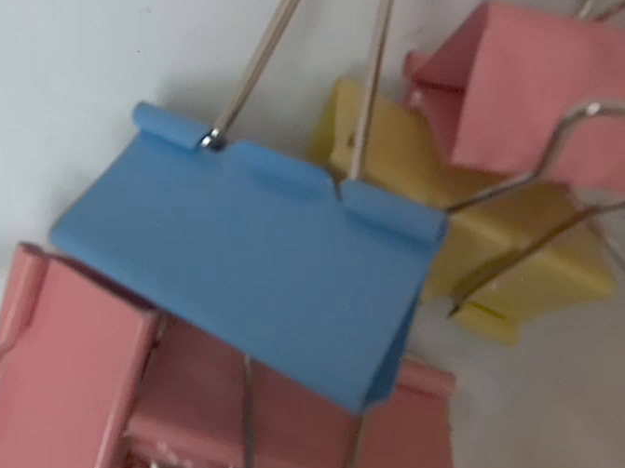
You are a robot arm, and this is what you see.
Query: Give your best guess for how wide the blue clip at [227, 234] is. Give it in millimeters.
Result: 26 mm
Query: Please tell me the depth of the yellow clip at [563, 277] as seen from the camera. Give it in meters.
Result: 0.098 m
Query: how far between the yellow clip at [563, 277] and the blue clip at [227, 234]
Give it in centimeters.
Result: 5.3 cm
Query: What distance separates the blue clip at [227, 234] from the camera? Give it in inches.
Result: 3.4 in
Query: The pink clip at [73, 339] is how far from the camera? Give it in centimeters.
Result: 9.0 cm
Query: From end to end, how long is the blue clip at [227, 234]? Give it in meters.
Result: 0.048 m
